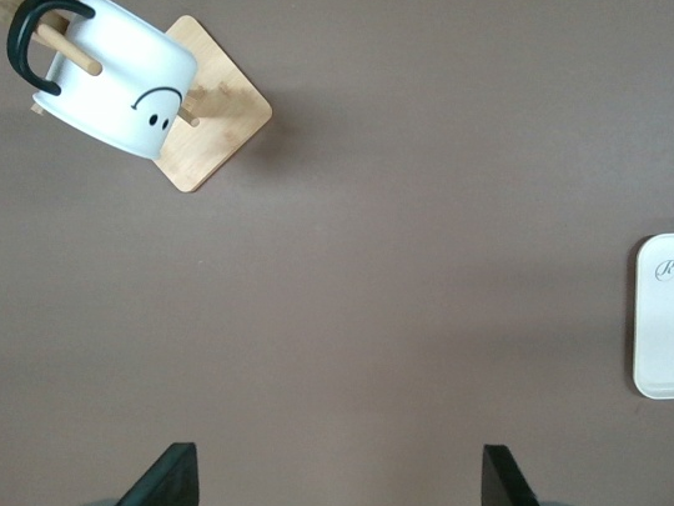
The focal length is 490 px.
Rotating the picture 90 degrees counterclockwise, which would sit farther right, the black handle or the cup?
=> The cup.
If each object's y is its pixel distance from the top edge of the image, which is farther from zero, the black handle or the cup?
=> The cup.
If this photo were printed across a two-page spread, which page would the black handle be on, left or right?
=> Left.
